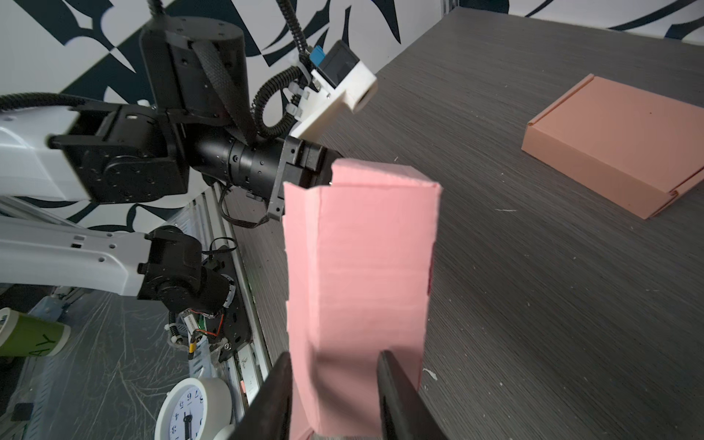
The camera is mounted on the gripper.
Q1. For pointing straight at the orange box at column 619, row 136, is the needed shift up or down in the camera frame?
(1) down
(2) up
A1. 2

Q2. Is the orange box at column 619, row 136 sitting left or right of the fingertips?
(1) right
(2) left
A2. 1

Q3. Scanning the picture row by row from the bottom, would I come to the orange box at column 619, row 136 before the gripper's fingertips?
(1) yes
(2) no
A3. 2

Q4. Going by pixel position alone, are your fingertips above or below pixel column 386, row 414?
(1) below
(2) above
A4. 2

